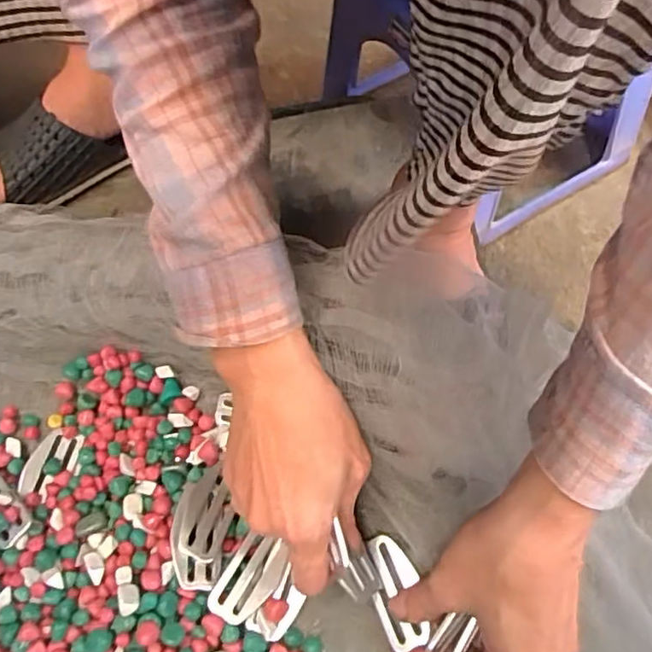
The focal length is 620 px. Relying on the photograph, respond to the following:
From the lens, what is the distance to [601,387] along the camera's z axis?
25.2 cm

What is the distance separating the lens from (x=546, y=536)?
0.267 m

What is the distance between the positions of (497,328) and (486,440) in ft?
0.234

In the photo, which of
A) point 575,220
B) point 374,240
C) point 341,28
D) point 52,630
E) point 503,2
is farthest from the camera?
point 575,220

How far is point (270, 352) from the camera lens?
0.294 m

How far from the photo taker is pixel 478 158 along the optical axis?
20.8 cm

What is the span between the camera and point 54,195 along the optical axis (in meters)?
0.482

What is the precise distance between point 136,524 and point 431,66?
0.296 meters

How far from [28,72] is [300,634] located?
901 mm

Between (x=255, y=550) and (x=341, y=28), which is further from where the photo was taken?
(x=341, y=28)

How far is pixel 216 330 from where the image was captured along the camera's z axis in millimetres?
296

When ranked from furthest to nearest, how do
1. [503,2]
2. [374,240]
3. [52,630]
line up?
[52,630], [374,240], [503,2]

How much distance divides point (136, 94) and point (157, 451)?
0.708 feet

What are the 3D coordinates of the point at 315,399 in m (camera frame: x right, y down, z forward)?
(-0.005, 0.036, 0.301)

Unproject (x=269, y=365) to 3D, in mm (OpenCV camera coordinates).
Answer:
(-27, 19, 295)

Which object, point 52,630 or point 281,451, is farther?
point 52,630

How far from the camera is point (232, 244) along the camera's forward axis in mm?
287

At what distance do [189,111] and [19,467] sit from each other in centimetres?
25.7

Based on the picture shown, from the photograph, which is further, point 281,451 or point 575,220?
point 575,220

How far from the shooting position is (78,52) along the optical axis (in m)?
0.455

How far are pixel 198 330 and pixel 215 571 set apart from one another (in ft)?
0.473

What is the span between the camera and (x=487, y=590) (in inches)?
10.85

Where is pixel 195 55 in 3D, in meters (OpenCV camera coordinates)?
(-0.059, -0.123, 0.274)
